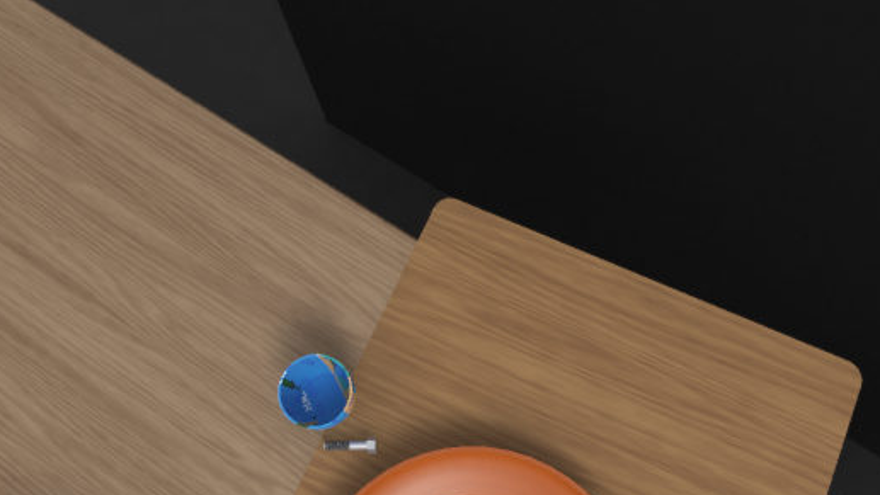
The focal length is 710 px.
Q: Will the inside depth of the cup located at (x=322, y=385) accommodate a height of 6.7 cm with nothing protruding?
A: No
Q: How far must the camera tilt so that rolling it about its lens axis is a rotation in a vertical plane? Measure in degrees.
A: 71°
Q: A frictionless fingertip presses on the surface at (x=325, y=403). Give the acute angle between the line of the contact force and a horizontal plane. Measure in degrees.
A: 90°
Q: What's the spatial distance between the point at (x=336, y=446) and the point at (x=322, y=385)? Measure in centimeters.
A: 4.2 cm
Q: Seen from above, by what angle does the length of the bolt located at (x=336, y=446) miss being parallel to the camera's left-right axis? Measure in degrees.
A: 1°
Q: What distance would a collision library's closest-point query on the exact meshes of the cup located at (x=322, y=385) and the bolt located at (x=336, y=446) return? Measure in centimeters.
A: 1.0 cm
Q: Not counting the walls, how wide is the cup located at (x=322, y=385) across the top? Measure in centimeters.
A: 4.3 cm
